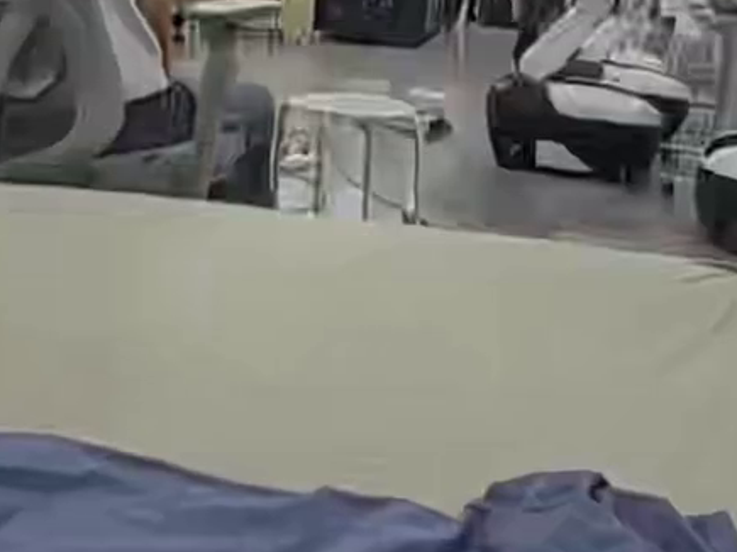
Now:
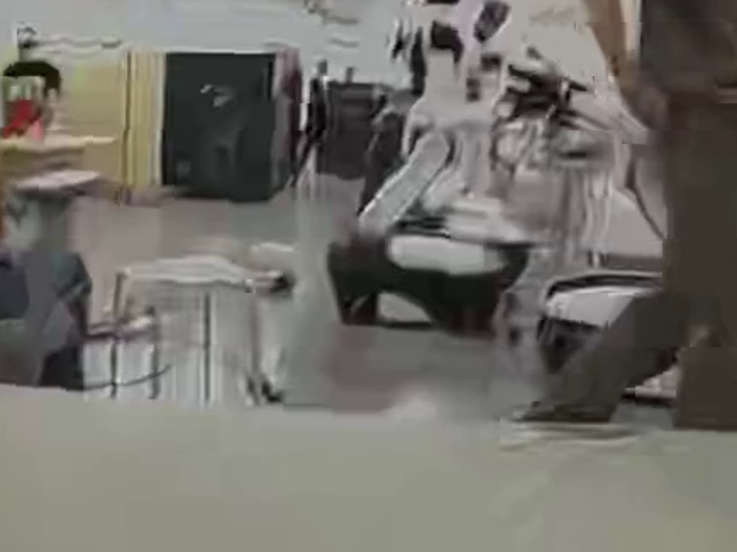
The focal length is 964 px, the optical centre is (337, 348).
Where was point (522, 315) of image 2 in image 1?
[678, 170]
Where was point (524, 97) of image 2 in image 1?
out of view
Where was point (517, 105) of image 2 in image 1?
out of view
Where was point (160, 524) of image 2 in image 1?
[336, 327]
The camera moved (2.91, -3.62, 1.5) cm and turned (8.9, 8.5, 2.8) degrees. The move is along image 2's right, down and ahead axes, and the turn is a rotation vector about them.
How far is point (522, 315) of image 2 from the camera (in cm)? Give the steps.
Match in image 1: (678, 170)
Lens distortion: too large to triangulate
Depth by eye ≈ 391.2 cm
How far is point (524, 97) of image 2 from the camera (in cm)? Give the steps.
Match in image 1: out of view, so can't triangulate
Depth by eye ≈ 339.9 cm
